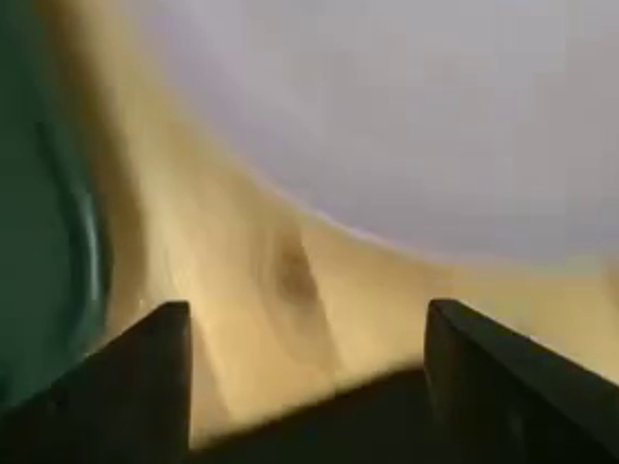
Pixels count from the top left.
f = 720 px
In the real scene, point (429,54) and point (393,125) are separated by 2.6 cm, point to point.
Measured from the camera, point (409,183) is 21.4 cm away.
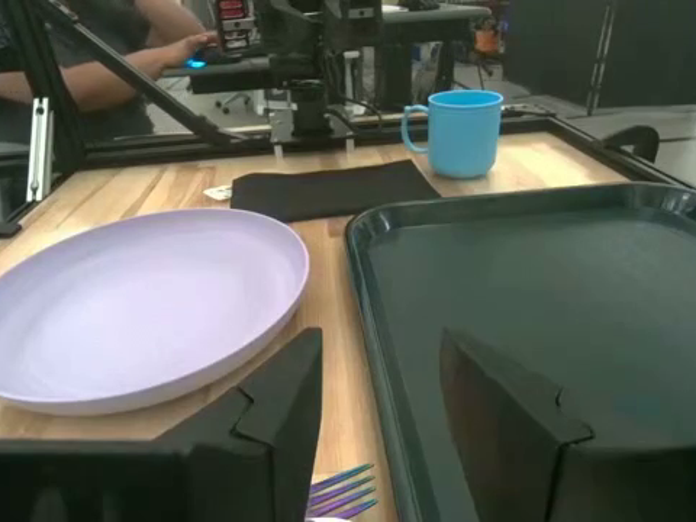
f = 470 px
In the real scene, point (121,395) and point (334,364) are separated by 12.9 cm, point to point.
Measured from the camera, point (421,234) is 46.0 cm away.
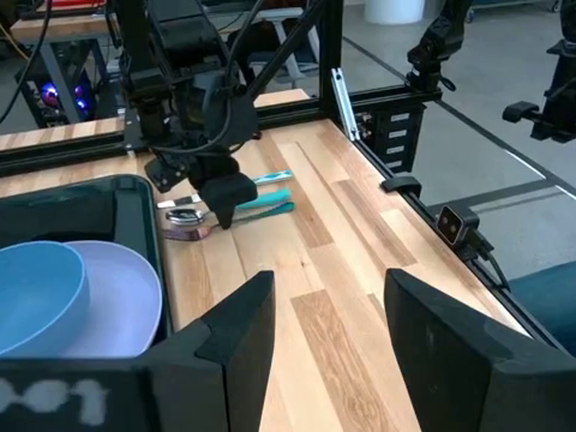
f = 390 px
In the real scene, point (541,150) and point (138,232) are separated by 251.0 cm, point to point.
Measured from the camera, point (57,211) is 61.4 cm away.
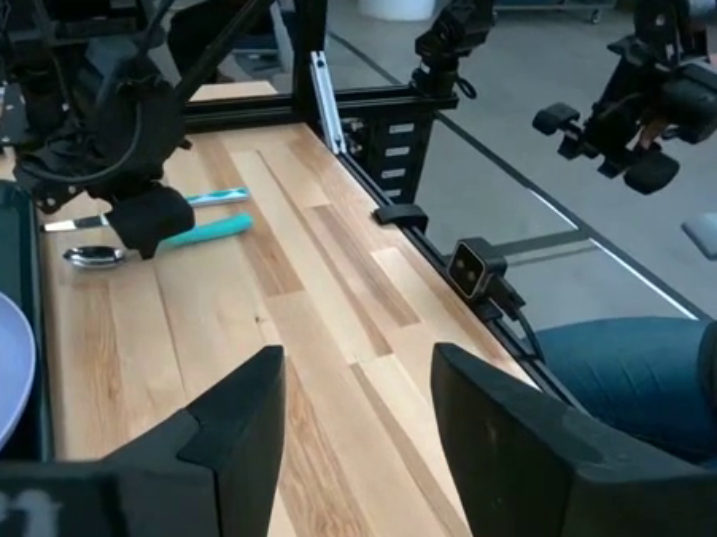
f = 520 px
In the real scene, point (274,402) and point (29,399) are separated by 35.2 cm, point to point.
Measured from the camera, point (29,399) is 34.9 cm away.
